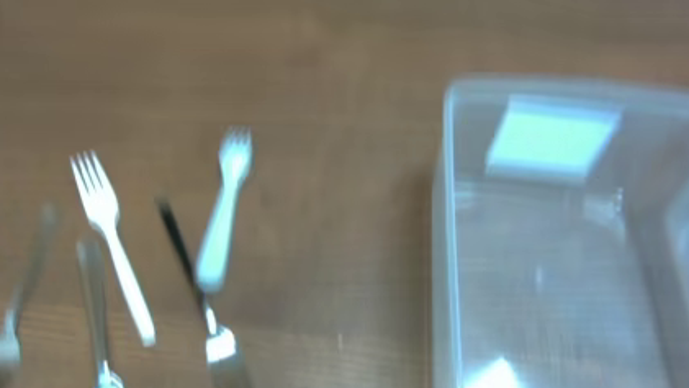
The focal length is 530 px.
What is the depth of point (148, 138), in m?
0.489
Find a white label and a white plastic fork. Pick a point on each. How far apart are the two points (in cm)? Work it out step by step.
White label: at (555, 133), depth ~ 39.9 cm
White plastic fork: at (94, 182), depth ~ 46.1 cm
Gap in the image plane ~ 37.1 cm
Depth gap = 46.1 - 39.9 = 6.2 cm
Total distance = sqrt(gap in the image plane**2 + depth gap**2) = sqrt(37.1**2 + 6.2**2) = 37.6 cm
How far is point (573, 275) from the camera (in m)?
0.409
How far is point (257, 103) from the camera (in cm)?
50.8
